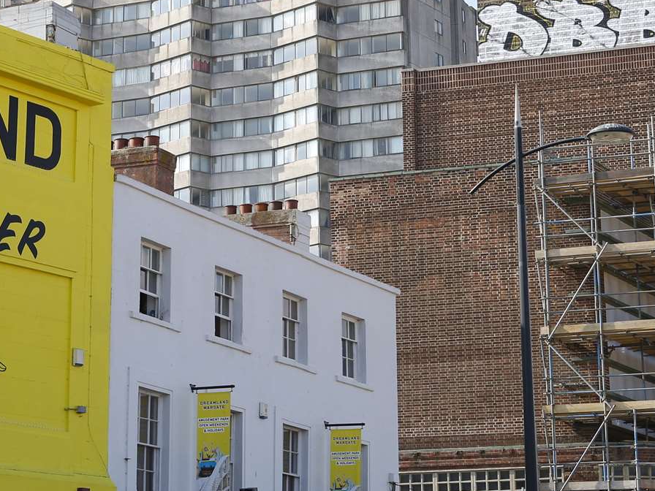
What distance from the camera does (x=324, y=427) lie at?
31.8m

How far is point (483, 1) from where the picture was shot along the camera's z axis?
2026 inches

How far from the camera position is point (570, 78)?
48.3 m

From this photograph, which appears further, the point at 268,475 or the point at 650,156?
the point at 650,156

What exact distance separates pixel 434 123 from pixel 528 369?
81.7ft

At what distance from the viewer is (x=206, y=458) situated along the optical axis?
2737 centimetres

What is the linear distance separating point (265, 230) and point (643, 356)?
43.2 ft

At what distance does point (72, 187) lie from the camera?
78.3 ft

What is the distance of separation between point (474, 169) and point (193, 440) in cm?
2007

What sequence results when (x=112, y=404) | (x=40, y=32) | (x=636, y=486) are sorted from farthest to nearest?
1. (x=636, y=486)
2. (x=40, y=32)
3. (x=112, y=404)

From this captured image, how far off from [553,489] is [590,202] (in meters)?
7.45

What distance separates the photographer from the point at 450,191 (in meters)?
46.0

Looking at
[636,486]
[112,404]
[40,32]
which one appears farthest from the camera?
[636,486]

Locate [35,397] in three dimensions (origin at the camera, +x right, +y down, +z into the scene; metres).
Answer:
(-4.03, 2.11, 22.75)

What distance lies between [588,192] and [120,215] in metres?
20.4

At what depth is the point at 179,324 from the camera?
27467 millimetres

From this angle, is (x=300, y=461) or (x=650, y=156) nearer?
(x=300, y=461)

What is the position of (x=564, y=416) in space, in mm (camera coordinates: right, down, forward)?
(5883, 4241, 41961)

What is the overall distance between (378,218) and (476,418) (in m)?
6.34

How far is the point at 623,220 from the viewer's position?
4454cm

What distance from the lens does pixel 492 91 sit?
49.1 m

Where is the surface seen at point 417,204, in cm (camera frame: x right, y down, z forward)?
(248, -115, 4630)

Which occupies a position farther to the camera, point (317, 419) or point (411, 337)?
point (411, 337)
